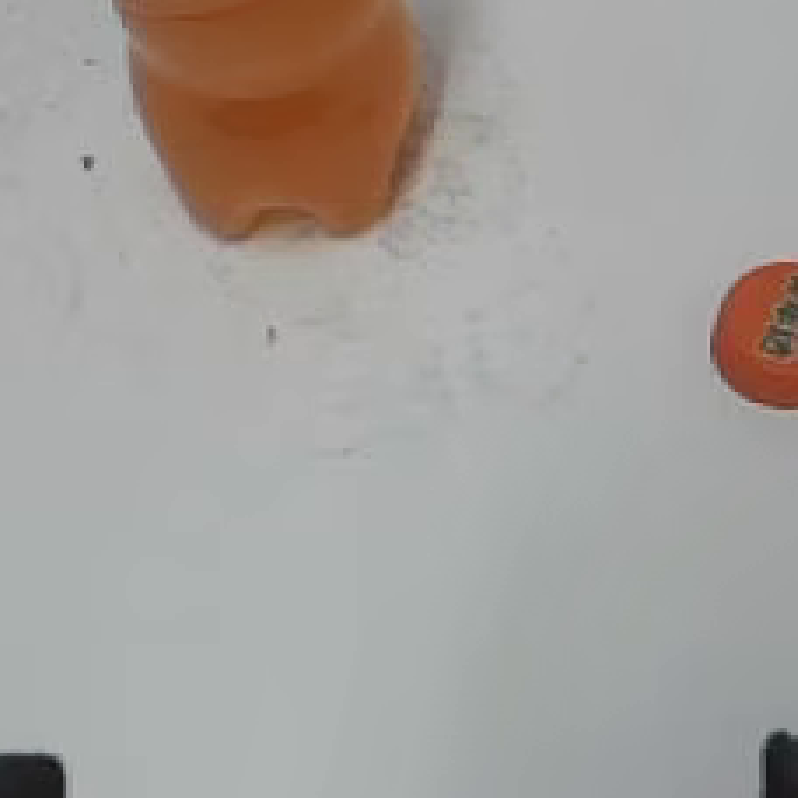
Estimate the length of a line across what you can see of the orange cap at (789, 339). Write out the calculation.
True size ~ 3.0 cm
Edges: (789, 264), (789, 407)
Size in the image = 407 - 264 = 143 px
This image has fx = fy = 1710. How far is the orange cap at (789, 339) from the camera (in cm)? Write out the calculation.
Depth = focal length * true size / size in the image = 1710 * 3.0 / 143 = 35.9 cm
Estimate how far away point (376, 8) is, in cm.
32.7
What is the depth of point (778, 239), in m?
0.364
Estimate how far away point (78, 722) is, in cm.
32.3
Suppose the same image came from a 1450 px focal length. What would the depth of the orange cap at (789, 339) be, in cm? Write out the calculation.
Depth = focal length * true size / size in the image = 1450 * 3.0 / 143 = 30.4 cm
